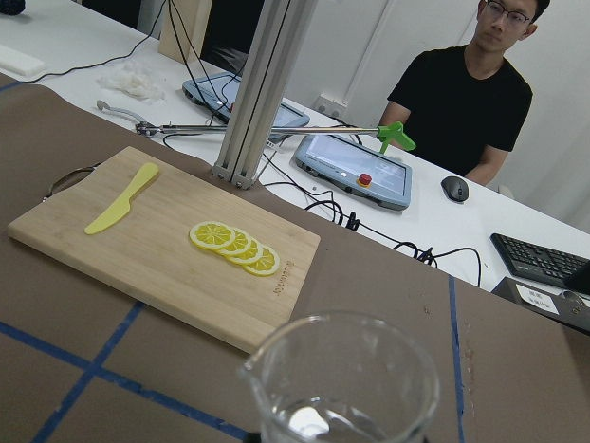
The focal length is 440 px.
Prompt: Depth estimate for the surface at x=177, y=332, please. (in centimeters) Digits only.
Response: 48.0

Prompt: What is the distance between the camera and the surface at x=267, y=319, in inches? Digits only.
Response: 20.3

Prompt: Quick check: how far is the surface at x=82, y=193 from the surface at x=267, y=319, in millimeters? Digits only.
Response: 290

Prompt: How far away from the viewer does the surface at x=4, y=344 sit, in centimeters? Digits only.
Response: 40.6

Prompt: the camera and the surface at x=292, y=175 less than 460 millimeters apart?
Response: No

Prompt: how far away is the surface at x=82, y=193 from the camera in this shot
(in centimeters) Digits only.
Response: 56.5

